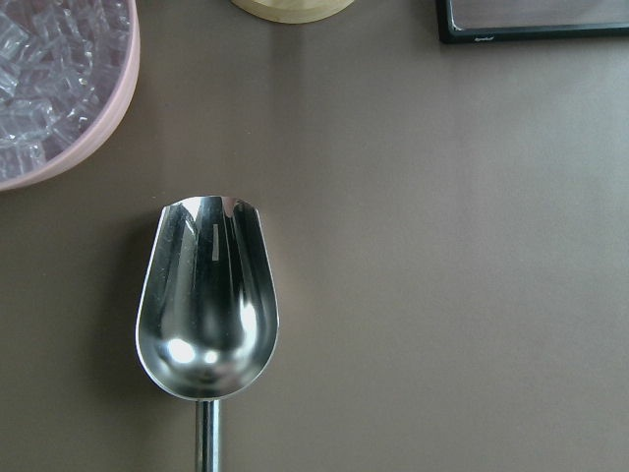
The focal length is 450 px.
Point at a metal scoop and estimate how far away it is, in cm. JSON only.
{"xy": [206, 328], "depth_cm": 33.2}
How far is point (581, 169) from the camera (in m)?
0.390
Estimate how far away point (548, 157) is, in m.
0.388
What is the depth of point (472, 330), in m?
0.377
